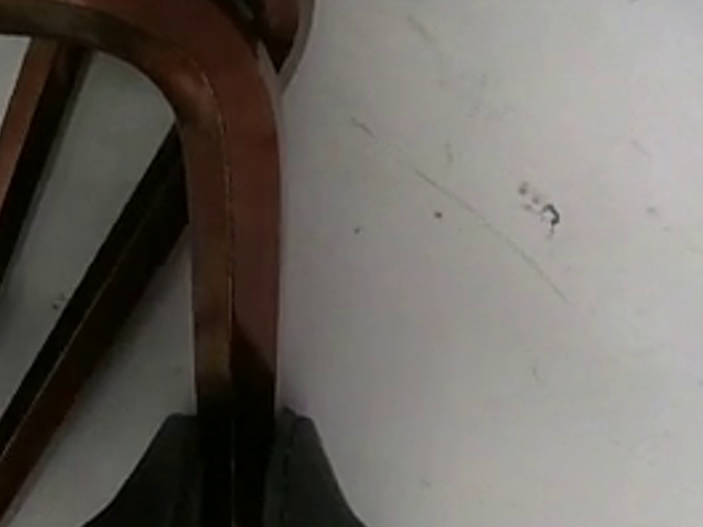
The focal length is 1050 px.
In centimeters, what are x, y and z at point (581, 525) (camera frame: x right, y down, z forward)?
(3.6, 4.2, 16.5)

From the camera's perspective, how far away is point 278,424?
13.8 cm

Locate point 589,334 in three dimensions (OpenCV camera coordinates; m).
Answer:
(0.032, 0.010, 0.143)

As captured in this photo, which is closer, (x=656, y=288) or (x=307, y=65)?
(x=307, y=65)

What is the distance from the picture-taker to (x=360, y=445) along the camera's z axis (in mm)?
150

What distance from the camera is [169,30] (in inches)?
3.87

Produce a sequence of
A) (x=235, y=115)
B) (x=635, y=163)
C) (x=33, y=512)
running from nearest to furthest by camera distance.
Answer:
(x=235, y=115) < (x=635, y=163) < (x=33, y=512)

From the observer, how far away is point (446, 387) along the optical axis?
14.6 cm

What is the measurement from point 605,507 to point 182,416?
0.225ft

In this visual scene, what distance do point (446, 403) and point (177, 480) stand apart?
48mm

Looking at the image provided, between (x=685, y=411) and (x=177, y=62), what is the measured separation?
0.307 feet

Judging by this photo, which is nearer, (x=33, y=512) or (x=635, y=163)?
(x=635, y=163)

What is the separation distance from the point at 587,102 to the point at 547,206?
0.55 inches

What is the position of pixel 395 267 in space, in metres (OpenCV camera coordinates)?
(0.005, 0.001, 0.134)

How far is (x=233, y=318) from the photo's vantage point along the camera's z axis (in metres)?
0.117

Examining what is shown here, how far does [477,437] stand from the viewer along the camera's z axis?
0.152 m

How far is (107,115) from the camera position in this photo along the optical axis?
0.118 m

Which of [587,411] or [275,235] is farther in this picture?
[587,411]

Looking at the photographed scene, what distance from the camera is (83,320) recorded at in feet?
0.424

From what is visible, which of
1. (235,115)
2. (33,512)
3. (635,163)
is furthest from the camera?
(33,512)

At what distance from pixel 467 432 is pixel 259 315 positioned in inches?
1.79

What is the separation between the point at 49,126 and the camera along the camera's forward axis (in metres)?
0.117
